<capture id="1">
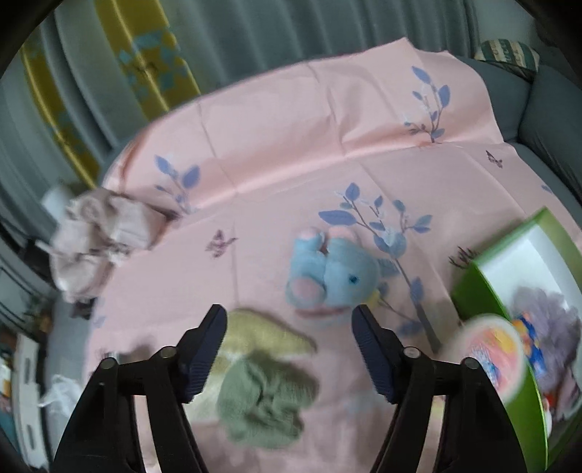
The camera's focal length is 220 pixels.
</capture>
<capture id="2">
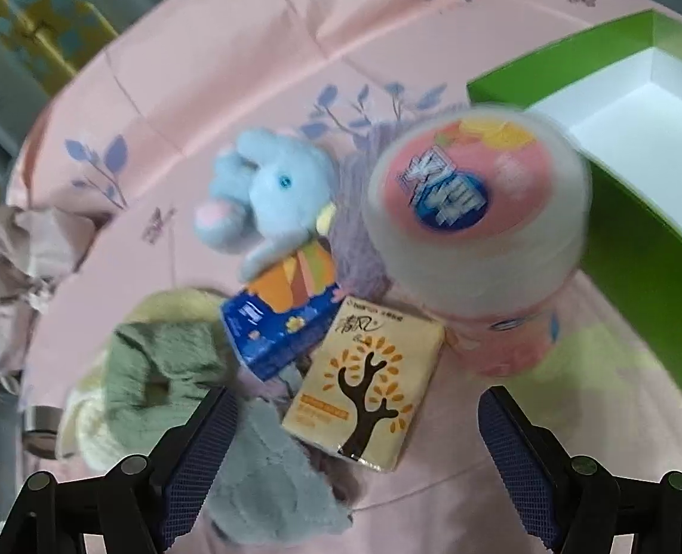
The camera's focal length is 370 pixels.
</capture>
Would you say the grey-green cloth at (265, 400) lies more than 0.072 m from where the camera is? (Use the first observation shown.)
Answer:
Yes
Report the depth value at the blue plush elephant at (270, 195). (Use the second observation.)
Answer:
Approximately 0.215 m
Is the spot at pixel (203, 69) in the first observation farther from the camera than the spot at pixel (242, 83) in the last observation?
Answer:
Yes
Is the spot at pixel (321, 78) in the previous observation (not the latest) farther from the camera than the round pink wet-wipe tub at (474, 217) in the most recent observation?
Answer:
Yes
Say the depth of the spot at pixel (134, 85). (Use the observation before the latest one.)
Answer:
Approximately 0.513 m
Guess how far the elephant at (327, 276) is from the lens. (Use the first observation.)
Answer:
Approximately 0.211 m
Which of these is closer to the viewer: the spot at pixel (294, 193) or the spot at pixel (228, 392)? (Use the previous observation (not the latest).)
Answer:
The spot at pixel (228, 392)
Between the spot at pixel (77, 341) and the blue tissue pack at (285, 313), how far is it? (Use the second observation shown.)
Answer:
Approximately 0.322 m
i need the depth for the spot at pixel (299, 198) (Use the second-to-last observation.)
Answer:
Approximately 0.375 m
